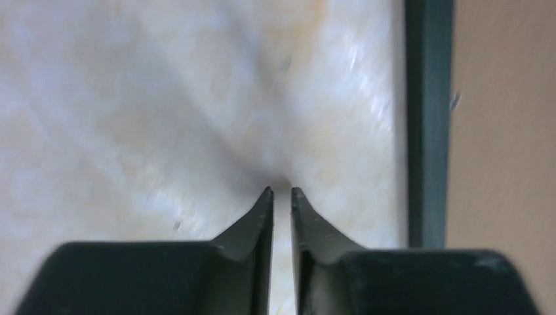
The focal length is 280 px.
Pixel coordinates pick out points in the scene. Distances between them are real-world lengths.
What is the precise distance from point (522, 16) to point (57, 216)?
25.0cm

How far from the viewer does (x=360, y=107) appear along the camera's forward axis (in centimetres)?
14.2

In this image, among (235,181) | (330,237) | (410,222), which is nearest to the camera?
(330,237)

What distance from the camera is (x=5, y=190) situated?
0.440ft

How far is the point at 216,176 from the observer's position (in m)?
0.145

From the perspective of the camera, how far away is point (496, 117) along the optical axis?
0.153 m

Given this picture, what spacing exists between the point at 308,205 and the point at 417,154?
0.074 meters

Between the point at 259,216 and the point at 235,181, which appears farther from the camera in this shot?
the point at 235,181

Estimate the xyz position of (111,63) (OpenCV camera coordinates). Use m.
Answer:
(-0.075, -0.041, 0.122)

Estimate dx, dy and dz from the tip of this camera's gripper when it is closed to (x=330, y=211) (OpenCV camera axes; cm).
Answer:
(2.7, 1.1, 1.1)

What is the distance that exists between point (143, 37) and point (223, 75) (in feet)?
0.119

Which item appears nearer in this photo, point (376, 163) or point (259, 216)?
point (259, 216)

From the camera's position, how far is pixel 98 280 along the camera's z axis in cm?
3.2

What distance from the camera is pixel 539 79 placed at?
0.484 ft

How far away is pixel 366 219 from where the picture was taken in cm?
16.4

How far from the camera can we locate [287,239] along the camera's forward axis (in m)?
0.162

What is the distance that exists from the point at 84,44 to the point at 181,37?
40 millimetres

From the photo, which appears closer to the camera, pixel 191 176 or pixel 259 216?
pixel 259 216

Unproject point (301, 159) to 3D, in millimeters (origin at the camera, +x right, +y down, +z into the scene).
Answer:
(10, 1, 148)

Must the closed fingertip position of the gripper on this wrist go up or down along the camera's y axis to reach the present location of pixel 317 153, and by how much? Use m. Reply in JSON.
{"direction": "up", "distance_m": 0.022}

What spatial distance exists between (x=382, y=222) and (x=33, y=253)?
0.190 m

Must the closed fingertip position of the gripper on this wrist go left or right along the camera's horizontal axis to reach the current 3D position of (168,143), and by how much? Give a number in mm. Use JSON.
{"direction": "left", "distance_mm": 55}

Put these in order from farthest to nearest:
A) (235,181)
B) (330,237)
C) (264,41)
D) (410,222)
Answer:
(410,222)
(235,181)
(264,41)
(330,237)

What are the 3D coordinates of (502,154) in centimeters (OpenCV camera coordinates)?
(12.7, -0.2, 16.2)

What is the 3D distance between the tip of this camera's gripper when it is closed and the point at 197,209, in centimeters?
4.6

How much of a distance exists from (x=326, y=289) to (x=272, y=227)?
73 mm

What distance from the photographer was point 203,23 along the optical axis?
0.122 meters
